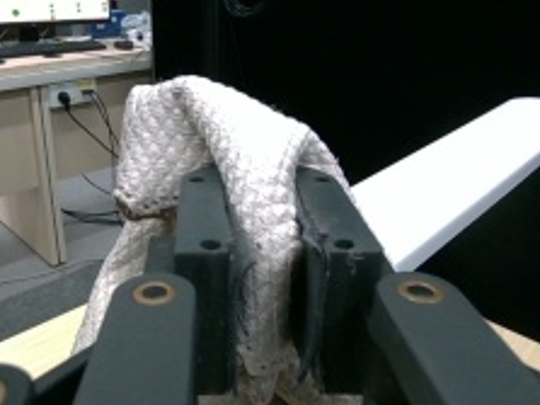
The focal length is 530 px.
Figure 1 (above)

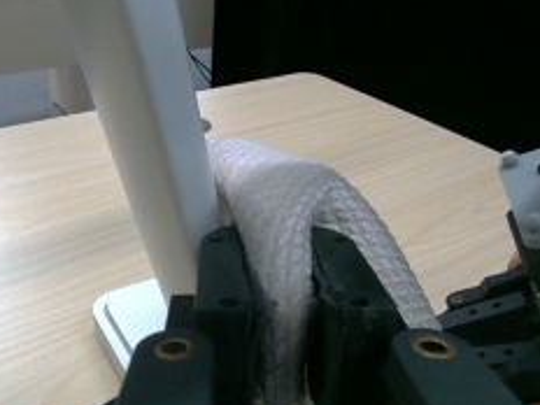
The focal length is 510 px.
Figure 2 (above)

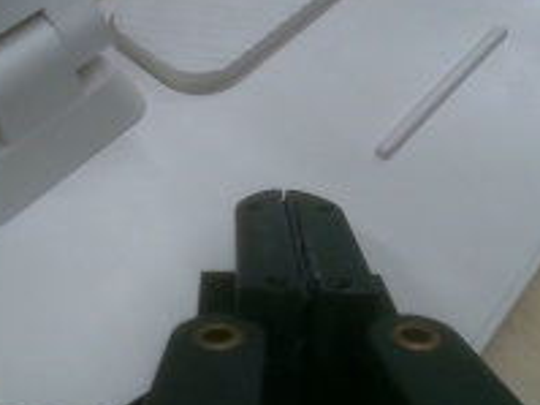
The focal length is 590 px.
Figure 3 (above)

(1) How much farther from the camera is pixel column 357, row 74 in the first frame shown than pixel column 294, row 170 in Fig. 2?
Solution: 1286 mm.
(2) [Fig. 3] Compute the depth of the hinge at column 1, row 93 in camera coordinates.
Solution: Approximately 104 mm.
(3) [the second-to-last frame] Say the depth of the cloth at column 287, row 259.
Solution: Approximately 90 mm.
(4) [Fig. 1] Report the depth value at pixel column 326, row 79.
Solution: Approximately 1459 mm.
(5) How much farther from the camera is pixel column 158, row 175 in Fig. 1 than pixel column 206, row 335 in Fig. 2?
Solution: 46 mm.
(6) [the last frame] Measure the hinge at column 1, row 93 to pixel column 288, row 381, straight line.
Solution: Approximately 72 mm.
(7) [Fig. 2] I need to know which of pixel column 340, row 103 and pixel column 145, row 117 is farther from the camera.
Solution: Pixel column 340, row 103.
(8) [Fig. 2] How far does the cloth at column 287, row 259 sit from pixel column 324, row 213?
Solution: Approximately 19 mm.
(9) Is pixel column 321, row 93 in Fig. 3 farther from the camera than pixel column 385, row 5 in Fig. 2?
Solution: No.
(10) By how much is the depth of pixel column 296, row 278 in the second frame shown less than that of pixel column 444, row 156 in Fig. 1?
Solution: 128 mm.
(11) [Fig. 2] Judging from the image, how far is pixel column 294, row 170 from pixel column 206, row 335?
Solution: Approximately 46 mm.
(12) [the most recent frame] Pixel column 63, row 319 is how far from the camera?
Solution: Approximately 108 mm.
